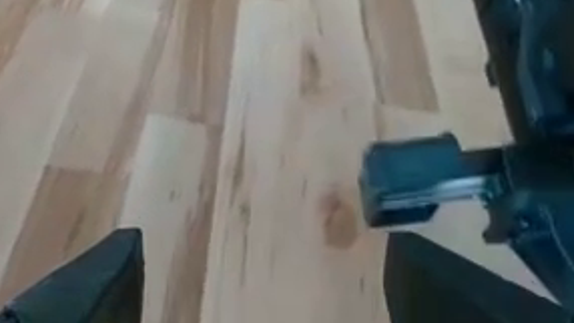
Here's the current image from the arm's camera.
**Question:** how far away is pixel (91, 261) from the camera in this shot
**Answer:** 8.7cm

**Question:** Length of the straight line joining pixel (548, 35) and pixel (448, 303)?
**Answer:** 14.7cm

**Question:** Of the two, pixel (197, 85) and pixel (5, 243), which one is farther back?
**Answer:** Pixel (197, 85)

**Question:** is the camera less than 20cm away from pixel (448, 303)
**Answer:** Yes

